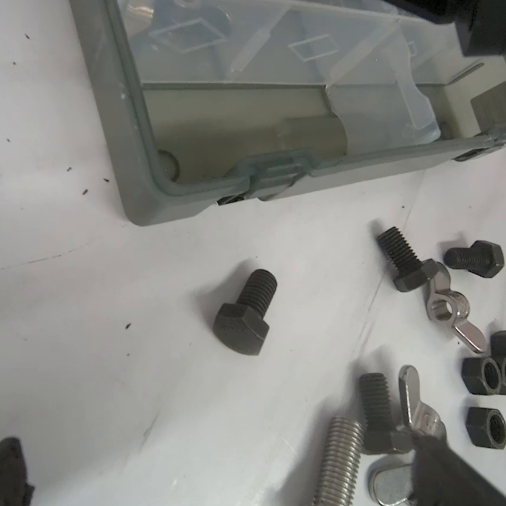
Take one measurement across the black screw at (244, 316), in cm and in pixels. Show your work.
True size ~ 3.6 cm
Opposite edges: (231, 349), (263, 269)
Size in the image = sqrt((263 - 231)**2 + (349 - 269)**2) = 86 px
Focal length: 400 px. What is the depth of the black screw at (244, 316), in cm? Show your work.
Distance from the camera = focal length * true size / size in the image = 400 * 3.6 / 86 = 16.7 cm
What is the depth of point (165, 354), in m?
0.16
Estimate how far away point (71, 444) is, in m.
0.14
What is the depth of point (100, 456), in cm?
14.1
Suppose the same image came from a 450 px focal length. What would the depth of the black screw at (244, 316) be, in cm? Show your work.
Distance from the camera = focal length * true size / size in the image = 450 * 3.6 / 86 = 18.8 cm
